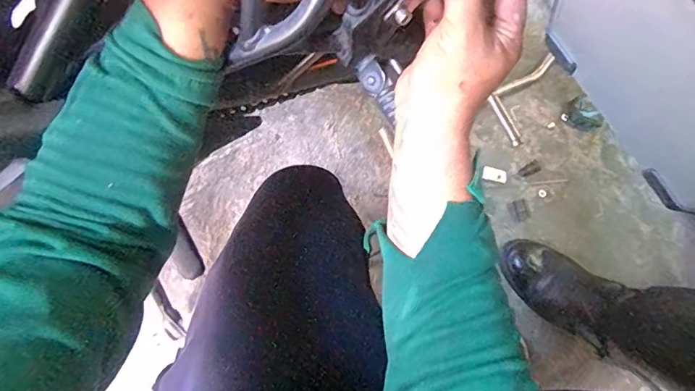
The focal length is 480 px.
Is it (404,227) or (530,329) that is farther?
(530,329)

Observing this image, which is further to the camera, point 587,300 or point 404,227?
point 587,300

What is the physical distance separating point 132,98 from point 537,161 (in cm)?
80.4

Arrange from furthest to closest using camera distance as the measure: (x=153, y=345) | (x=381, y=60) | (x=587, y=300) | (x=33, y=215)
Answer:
(x=153, y=345)
(x=587, y=300)
(x=381, y=60)
(x=33, y=215)

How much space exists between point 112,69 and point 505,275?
2.467 feet

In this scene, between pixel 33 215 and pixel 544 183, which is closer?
pixel 33 215

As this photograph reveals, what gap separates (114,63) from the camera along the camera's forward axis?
1.096 ft

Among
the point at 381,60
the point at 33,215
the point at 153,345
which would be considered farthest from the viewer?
the point at 153,345

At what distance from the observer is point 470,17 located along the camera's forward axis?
330mm

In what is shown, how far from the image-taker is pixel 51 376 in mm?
338

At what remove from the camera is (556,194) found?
931 mm

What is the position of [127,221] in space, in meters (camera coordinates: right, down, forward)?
(-0.167, 0.020, 0.363)

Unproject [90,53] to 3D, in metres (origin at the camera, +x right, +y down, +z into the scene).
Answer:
(-0.187, -0.104, 0.348)

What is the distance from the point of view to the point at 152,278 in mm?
383

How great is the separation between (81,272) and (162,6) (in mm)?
199

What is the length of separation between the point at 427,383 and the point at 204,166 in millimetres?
723

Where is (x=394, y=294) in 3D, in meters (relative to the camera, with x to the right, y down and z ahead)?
(0.038, 0.078, 0.378)

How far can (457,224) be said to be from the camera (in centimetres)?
35.6

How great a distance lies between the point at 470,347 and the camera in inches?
13.52

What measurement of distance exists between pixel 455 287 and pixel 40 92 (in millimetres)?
338

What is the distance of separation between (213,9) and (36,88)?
14.4 centimetres

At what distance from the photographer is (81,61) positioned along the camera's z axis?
35.0 centimetres

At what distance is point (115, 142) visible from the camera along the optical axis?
1.123 feet
